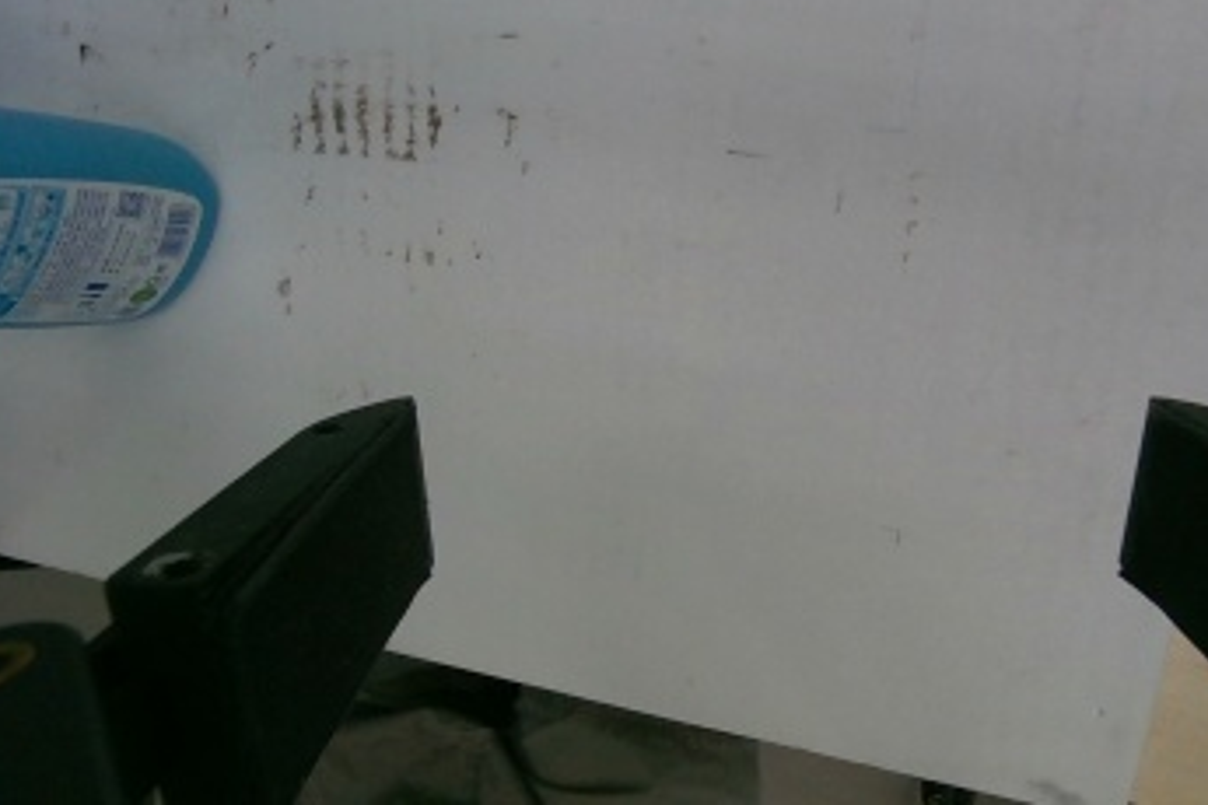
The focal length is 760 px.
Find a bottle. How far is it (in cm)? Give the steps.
Position in the image: (89, 194)
Edges: (89, 124), (89, 320)
Size in the image = 320 - 124 = 196 px
True size ≈ 8.0 cm
Distance = focal length * true size / size in the image = 760 * 8.0 / 196 = 31.0 cm
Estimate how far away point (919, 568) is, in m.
0.296
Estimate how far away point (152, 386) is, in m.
0.365
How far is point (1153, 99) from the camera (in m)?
0.257
